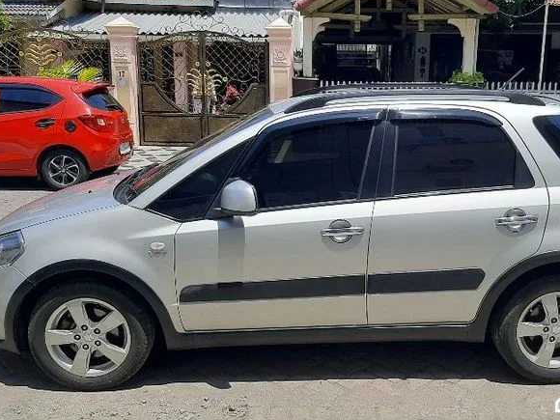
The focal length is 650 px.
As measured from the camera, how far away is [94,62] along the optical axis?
48.5ft

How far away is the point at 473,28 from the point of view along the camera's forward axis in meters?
13.8

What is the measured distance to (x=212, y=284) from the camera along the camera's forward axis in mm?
3679

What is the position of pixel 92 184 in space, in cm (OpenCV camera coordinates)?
(-129, -17, 459)

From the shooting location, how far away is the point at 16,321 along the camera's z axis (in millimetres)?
3836

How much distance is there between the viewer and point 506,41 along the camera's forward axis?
18.4 metres

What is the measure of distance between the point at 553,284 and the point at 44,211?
9.97 ft

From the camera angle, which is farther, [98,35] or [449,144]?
[98,35]

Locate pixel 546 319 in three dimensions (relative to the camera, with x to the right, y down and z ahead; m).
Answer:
(1.57, 0.64, 3.74)

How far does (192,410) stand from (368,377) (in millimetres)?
1079

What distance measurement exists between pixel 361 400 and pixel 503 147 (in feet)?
5.52

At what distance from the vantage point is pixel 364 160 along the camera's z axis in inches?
147

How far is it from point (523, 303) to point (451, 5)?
1135cm

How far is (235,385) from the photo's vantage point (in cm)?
394

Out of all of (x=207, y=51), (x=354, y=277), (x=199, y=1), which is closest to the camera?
(x=354, y=277)

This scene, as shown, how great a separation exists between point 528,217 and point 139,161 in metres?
9.69

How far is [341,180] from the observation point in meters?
3.74

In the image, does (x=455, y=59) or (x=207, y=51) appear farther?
(x=455, y=59)

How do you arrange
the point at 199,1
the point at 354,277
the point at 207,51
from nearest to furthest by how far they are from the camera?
1. the point at 354,277
2. the point at 207,51
3. the point at 199,1

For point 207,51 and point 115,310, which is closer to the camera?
point 115,310

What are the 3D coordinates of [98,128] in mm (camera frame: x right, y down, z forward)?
(-2660, -1200, 9796)

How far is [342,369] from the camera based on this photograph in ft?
13.5

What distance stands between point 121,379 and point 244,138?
1570 mm
